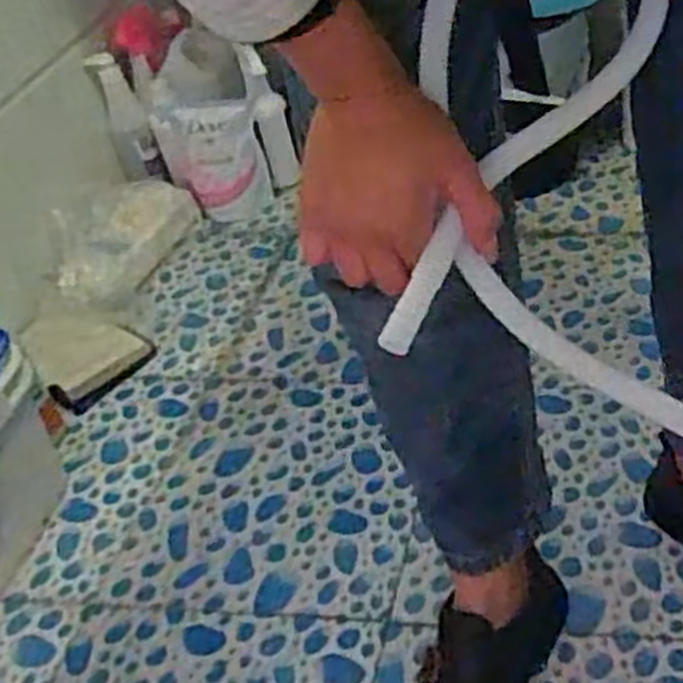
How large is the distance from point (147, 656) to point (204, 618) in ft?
0.187

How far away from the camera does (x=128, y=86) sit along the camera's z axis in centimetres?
152.3

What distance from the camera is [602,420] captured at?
3.306ft

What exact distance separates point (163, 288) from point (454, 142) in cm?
96.1

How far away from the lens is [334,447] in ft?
3.560

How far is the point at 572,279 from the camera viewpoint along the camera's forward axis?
1.221 metres

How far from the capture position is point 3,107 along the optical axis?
1335 millimetres

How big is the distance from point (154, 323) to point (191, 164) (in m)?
0.312

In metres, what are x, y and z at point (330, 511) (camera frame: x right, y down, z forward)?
(-0.003, 0.176, 1.016)

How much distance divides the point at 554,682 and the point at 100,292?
84.7cm

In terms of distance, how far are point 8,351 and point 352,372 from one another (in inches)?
14.82

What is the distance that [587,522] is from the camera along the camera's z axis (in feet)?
3.009

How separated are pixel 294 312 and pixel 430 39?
81.8 cm

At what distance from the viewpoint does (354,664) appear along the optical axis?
883 mm

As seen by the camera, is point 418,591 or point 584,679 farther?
point 418,591

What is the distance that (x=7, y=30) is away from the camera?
1.340 m

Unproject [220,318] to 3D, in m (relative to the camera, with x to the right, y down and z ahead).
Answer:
(-0.158, -0.040, 1.324)

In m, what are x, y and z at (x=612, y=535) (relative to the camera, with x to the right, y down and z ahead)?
(0.276, 0.194, 0.903)

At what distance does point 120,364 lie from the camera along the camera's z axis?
4.243 ft
